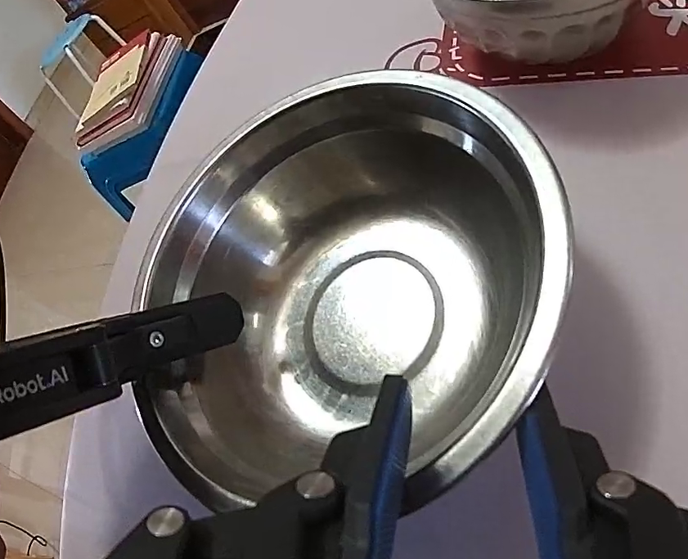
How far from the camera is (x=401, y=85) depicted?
6.38 inches

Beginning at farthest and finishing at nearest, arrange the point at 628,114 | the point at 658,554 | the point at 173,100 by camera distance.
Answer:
the point at 173,100 → the point at 628,114 → the point at 658,554

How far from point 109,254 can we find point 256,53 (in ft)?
5.084

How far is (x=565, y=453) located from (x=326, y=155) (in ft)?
0.465

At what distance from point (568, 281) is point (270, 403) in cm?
11.7

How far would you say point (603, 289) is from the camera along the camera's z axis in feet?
0.504

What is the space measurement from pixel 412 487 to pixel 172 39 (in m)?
1.098

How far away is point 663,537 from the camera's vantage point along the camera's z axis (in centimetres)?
5.7

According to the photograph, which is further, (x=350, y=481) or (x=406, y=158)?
(x=406, y=158)

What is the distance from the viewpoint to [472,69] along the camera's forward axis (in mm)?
224

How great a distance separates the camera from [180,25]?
2.007m

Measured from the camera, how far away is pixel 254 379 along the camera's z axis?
0.617ft

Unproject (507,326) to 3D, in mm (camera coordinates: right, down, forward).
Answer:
(48, 14, 142)

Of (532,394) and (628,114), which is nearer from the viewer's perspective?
(532,394)

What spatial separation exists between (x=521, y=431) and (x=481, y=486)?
0.052 metres

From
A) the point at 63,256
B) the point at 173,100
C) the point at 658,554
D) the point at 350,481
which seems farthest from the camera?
the point at 63,256

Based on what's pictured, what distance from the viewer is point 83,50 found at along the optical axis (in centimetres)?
198.3

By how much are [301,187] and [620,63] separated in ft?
0.506

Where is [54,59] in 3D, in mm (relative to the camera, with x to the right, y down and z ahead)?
(-1309, -890, 1749)

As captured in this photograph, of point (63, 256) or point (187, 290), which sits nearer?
point (187, 290)

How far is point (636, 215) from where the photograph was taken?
15.8 centimetres

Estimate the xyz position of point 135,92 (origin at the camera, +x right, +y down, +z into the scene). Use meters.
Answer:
(-0.417, -0.341, 0.858)

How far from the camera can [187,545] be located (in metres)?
0.073
